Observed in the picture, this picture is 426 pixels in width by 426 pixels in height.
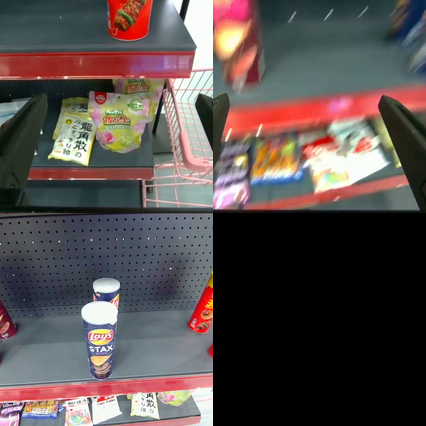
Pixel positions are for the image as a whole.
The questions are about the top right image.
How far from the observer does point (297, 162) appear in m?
0.62

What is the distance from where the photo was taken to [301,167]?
2.027 feet

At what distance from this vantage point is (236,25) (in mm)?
225

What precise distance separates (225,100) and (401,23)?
422mm

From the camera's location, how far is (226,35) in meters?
0.23

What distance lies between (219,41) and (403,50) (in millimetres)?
362

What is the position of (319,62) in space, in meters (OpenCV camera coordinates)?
(-0.002, -0.083, 0.373)

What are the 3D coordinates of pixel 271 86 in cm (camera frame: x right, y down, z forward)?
(-7.8, -3.2, 30.4)

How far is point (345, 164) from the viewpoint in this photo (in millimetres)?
655

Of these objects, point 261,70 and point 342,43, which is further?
point 342,43

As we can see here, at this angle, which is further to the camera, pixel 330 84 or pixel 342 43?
pixel 342 43

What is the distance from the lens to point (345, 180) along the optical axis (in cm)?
62.9

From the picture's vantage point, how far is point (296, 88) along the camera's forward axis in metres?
0.31

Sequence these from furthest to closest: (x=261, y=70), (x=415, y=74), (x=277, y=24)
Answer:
(x=277, y=24) > (x=415, y=74) > (x=261, y=70)

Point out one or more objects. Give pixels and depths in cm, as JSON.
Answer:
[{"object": "maroon can", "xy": [234, 41], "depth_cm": 23.5}]

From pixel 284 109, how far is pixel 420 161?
8.19 inches

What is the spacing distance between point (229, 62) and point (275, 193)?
1.465 ft

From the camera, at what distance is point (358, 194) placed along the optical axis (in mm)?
646
